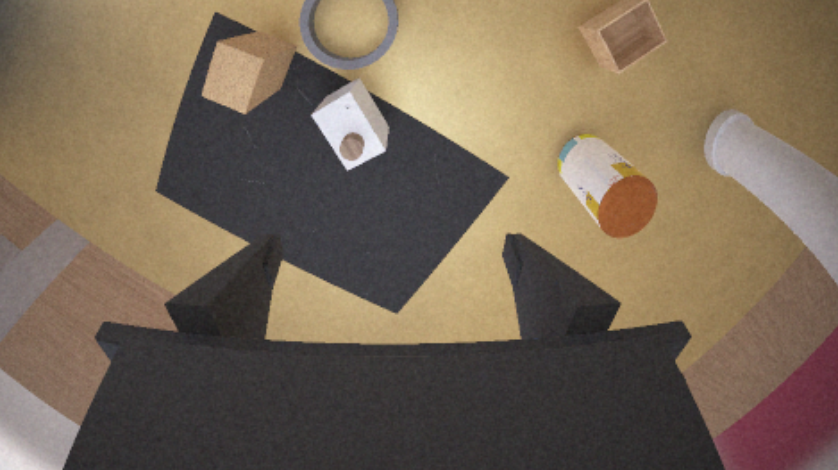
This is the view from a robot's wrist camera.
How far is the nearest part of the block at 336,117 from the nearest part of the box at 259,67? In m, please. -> 0.049 meters
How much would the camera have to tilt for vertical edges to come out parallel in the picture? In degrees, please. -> 57°
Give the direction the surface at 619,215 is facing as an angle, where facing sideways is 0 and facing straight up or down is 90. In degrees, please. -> 90°
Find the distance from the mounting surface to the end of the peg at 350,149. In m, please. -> 0.017 meters
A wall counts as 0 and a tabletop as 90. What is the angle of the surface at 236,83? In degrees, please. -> 90°
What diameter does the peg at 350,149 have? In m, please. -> 0.020 meters
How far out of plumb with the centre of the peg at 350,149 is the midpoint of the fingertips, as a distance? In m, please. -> 0.066 meters
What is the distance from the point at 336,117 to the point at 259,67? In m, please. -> 0.081 meters
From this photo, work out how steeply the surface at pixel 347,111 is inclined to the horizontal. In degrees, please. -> 3°
